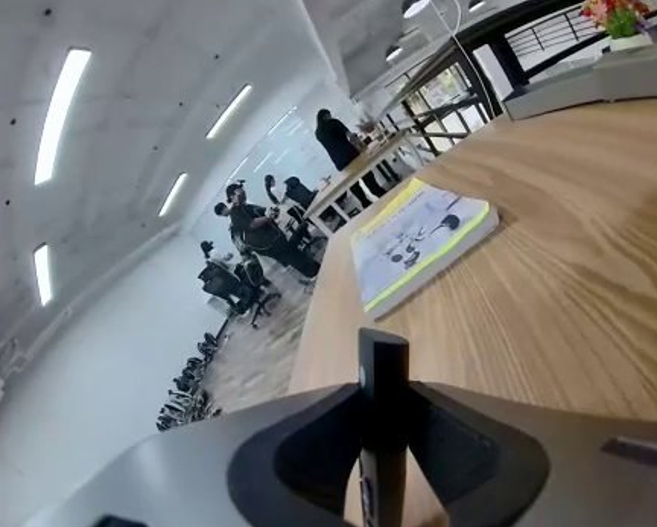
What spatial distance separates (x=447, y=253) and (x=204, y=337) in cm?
586.8

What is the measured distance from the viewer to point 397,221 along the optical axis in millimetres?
368

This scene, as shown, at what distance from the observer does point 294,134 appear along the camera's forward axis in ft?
15.721

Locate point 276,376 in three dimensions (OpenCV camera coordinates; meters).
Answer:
(-0.503, 1.019, 1.990)

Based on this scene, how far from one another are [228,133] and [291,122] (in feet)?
4.641

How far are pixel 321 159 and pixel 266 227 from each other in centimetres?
291.8

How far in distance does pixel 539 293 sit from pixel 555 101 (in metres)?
0.426

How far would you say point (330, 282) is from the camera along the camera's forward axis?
45.4 cm

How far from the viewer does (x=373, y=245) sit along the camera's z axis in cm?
36.9

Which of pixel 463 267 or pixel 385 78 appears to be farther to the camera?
pixel 385 78

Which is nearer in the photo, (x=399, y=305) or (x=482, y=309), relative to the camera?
(x=482, y=309)

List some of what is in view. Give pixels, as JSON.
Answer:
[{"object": "thin black remote control", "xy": [376, 498]}]

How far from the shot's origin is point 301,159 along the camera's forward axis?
4986 mm

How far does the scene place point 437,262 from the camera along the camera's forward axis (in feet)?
0.733

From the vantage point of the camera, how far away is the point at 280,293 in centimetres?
380.8

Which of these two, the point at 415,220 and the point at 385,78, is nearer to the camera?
the point at 415,220

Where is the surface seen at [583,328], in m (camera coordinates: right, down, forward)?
(0.155, 0.041, 0.085)

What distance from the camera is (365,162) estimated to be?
154.3 cm
